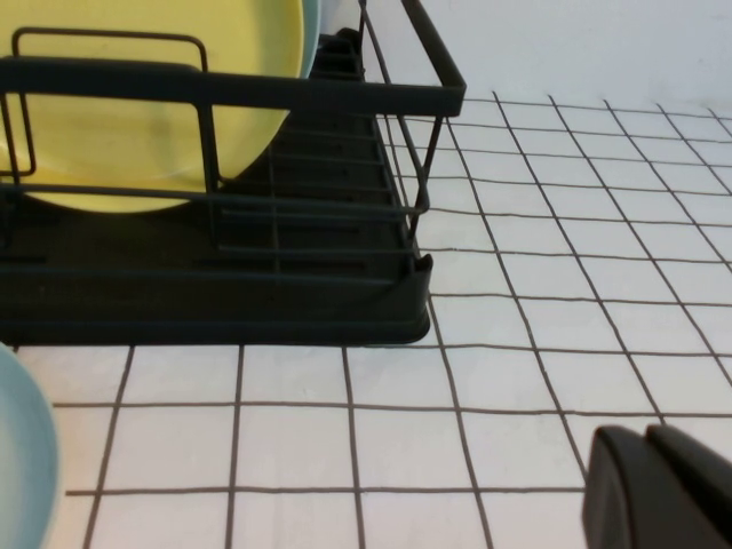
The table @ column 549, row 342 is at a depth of 34.8 cm.
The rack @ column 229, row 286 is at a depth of 32.5 cm.
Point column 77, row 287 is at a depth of 31.5 cm.
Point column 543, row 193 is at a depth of 45.8 cm.
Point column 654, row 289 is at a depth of 39.6 cm.
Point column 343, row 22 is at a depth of 51.9 cm.
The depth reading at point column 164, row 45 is 35.4 cm.
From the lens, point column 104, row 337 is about 30.5 cm away.
